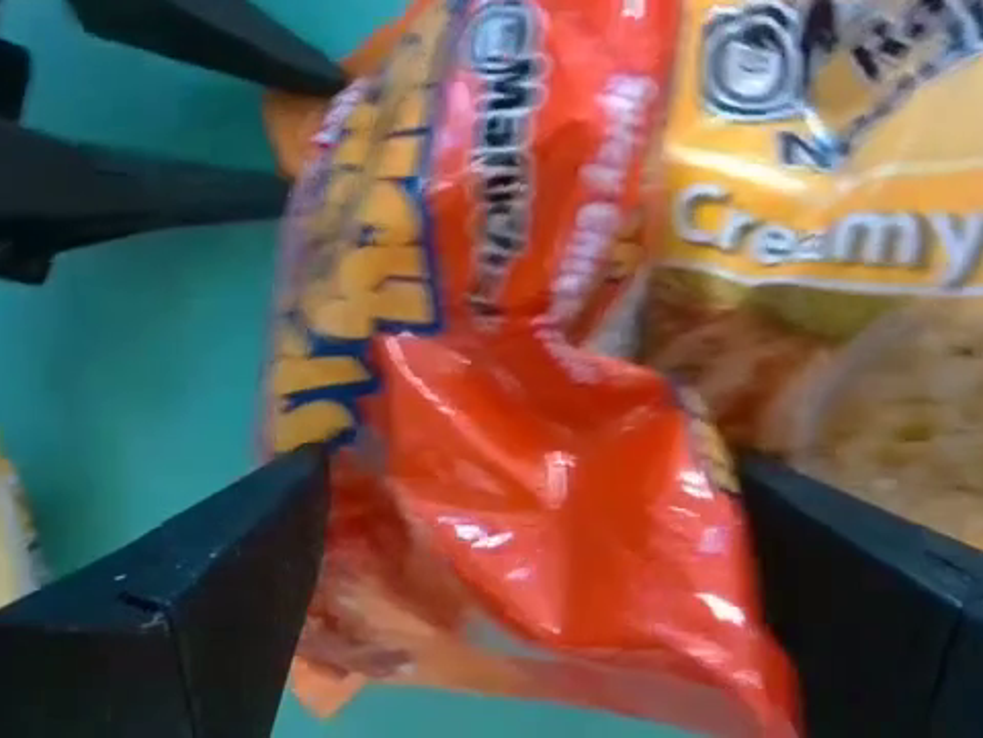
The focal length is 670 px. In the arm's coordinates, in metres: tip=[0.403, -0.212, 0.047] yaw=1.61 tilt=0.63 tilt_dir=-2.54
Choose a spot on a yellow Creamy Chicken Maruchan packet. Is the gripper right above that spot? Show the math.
Yellow Creamy Chicken Maruchan packet: pixel (887, 308)
Spot straight below the gripper: (536, 481)
Gap right in the picture ≈ 0.052 m
Gap up in the picture ≈ 0.023 m
Picture right, in the arm's axes = (cos(yaw), sin(yaw)) = (cos(1.61), sin(1.61)) = (-0.039, 0.999)
Picture up, in the arm's axes = (-sin(yaw), cos(yaw)) = (-0.999, -0.039)
Move = gap right × picture right + gap up × picture up = 0.052 × (-0.039, 0.999) + 0.023 × (-0.999, -0.039) = (-0.025, 0.051) m
Target = tip + move = (0.403, -0.212) + (-0.025, 0.051) = (0.378, -0.161) m
Length of the move = √((-0.025)² + 0.051²) = 0.057 m
Lined up (within 0.02 m)? 0.057 ≥ 0.02, so no
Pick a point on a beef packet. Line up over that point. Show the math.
Beef packet: pixel (537, 575)
Spot straight below the gripper: (536, 481)
Gap right in the picture ≈ 0.007 m
Gap up in the picture ≈ -0.011 m
Picture right, in the arm's axes = (cos(yaw), sin(yaw)) = (cos(1.61), sin(1.61)) = (-0.039, 0.999)
Picture up, in the arm's axes = (-sin(yaw), cos(yaw)) = (-0.999, -0.039)
Move = gap right × picture right + gap up × picture up = 0.007 × (-0.039, 0.999) + (-0.011) × (-0.999, -0.039) = (0.011, 0.007) m
Target = tip + move = (0.403, -0.212) + (0.011, 0.007) = (0.414, -0.205) m
Length of the move = √(0.011² + 0.007²) = 0.013 m
Lined up before the move (within 0.02 m)? 0.013 < 0.02, so yes
